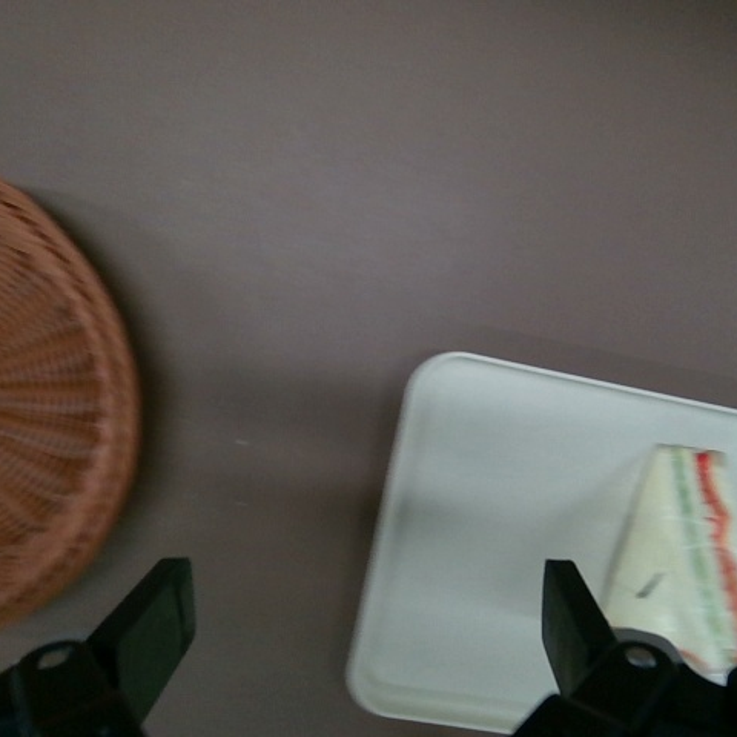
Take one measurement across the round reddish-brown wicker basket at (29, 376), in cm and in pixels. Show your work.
Actual span: about 23.4 cm
Edge pixels: (30, 200), (30, 610)
Apparent span = 610 - 200 = 410 px
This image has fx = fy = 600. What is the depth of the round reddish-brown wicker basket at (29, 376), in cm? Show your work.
Depth = focal length * actual span / apparent span = 600 * 23.4 / 410 = 34.2 cm
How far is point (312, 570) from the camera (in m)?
0.414
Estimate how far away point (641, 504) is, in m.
0.420
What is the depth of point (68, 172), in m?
0.369
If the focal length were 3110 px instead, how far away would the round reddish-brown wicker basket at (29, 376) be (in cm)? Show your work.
Depth = focal length * actual span / apparent span = 3110 * 23.4 / 410 = 177.5 cm
